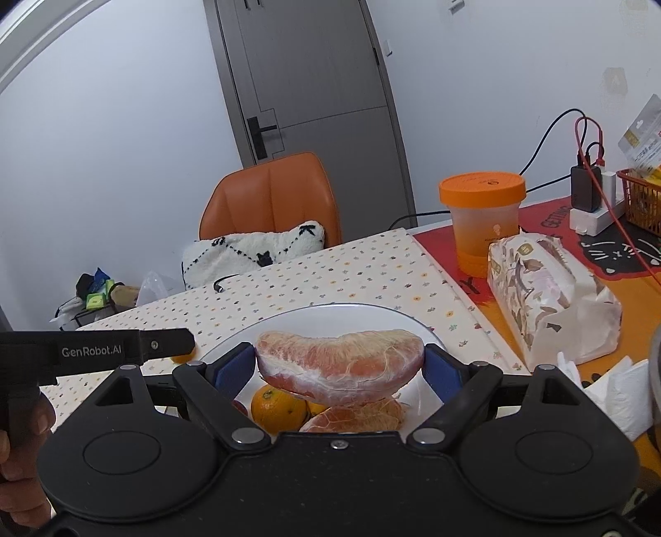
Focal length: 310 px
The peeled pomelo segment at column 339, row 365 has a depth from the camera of 12 cm.
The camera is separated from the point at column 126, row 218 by 150 cm.
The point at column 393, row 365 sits 12 cm from the camera.
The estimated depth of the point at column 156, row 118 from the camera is 133 cm.
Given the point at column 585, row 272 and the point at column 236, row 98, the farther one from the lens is the point at column 236, row 98.
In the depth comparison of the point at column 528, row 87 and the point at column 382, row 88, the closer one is the point at column 528, row 87.
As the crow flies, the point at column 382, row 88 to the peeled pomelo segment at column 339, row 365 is 174 cm.
